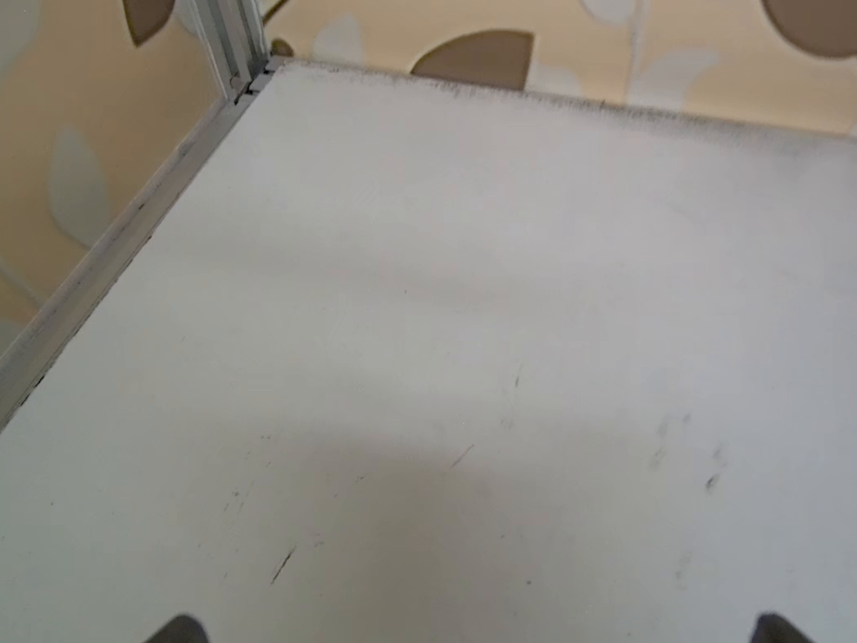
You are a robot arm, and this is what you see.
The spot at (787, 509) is 0 mm above the table.
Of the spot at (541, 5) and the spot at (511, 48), the spot at (541, 5) is higher.
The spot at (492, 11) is 40 mm above the table.
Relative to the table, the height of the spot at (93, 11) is 63 mm.
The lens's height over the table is 223 mm.
